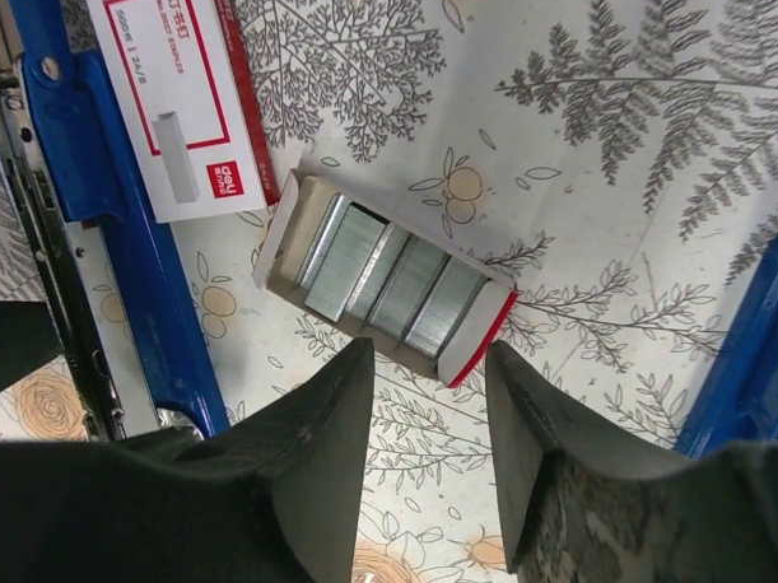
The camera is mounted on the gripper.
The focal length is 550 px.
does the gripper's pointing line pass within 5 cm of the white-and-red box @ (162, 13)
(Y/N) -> N
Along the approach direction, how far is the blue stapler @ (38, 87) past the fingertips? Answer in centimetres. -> 5.3 cm
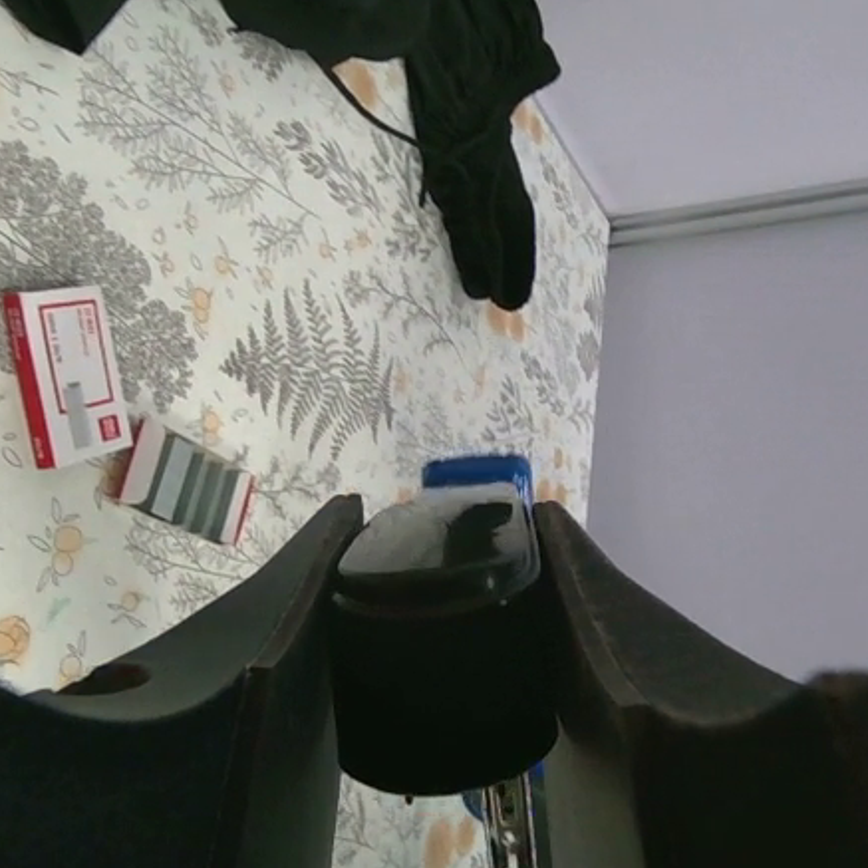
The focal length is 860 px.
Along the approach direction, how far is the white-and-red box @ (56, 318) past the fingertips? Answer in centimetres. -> 15.7 cm
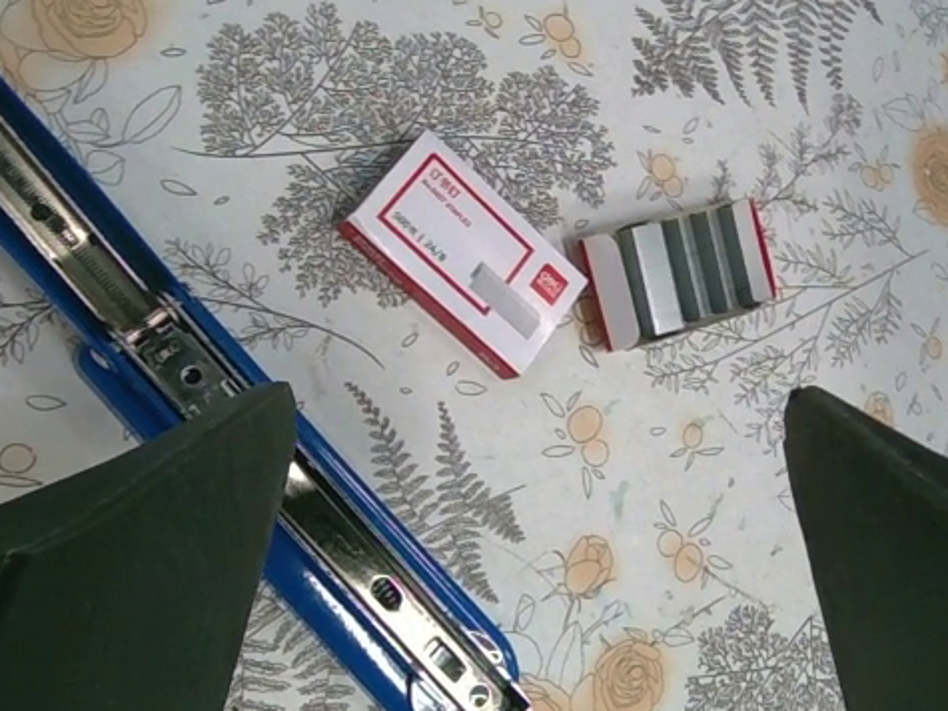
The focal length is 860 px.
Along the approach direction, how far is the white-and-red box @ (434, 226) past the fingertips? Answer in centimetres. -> 9.0 cm
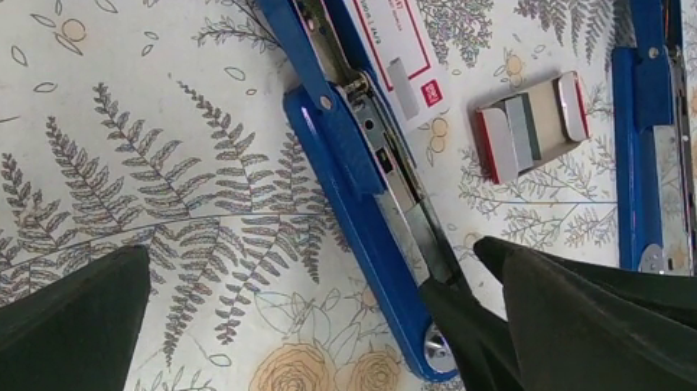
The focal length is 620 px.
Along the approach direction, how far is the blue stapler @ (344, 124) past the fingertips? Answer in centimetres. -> 8.3 cm
